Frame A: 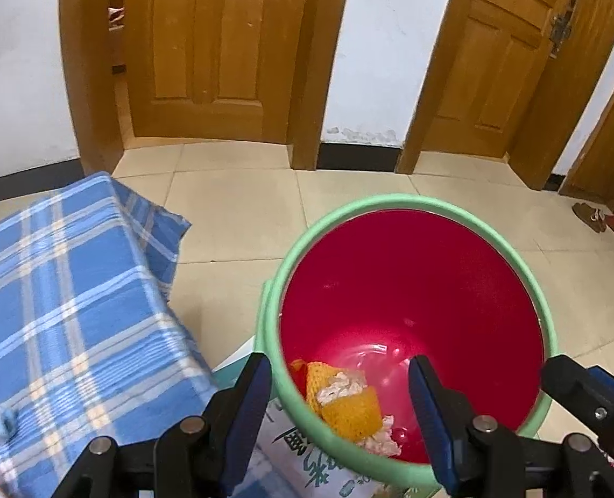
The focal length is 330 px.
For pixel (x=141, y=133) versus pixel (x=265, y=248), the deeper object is pixel (x=141, y=133).
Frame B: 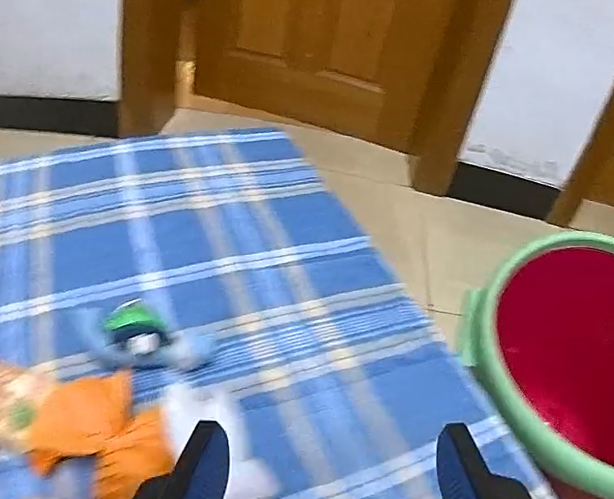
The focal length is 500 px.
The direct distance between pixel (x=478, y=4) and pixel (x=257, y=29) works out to 0.72 m.
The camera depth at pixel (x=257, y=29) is 1.52 m.
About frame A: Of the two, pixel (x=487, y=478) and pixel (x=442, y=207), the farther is pixel (x=442, y=207).
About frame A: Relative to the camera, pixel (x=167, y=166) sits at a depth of 1.29 m.
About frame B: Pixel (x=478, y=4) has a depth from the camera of 1.10 m.
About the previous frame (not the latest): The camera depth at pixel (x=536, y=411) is 0.17 m.
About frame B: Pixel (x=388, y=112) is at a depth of 1.55 m.
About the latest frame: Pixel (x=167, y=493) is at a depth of 0.09 m.
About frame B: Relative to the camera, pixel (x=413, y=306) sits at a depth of 0.30 m.
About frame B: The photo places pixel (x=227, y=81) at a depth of 1.65 m.
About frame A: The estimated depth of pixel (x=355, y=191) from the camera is 1.27 m.
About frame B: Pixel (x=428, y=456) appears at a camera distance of 0.22 m.
